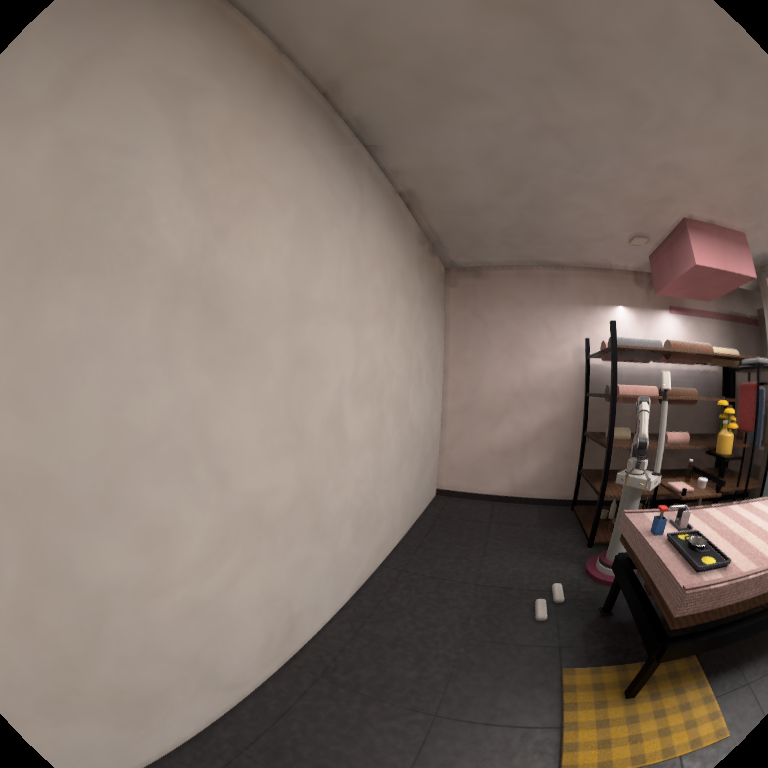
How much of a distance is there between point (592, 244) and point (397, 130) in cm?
246.0

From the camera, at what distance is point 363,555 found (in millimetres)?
1903

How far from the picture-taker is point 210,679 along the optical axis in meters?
0.64

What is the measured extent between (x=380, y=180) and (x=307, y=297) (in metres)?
1.33

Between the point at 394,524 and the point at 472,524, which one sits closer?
the point at 394,524

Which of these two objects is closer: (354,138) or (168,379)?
(168,379)

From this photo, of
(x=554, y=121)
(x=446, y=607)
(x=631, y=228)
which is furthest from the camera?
(x=631, y=228)

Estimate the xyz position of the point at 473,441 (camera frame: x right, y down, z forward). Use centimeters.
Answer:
(114.9, 73.8, 375.3)

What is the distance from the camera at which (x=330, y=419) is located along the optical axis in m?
1.51

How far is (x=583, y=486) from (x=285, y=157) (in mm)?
4310

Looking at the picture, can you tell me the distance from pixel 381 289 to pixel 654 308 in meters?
3.63

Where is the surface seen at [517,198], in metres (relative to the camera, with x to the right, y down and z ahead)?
(1.138, -1.581, 2.093)

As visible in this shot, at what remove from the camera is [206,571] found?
2.542 feet

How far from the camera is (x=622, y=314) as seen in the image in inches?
117.28

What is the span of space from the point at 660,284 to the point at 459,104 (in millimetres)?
2841

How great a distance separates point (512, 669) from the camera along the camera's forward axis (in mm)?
997

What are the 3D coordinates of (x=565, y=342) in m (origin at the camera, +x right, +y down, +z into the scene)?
(2.254, -0.515, 3.304)

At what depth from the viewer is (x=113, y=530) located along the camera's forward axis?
19.92 inches

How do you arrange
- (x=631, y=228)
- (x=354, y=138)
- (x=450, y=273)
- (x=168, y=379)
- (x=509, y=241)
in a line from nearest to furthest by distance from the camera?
(x=168, y=379), (x=354, y=138), (x=631, y=228), (x=509, y=241), (x=450, y=273)

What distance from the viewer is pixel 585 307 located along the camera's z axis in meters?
3.19

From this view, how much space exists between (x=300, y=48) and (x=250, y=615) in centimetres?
260.8

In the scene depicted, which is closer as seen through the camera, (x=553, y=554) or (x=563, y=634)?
(x=563, y=634)

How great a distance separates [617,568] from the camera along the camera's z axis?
121.7 cm
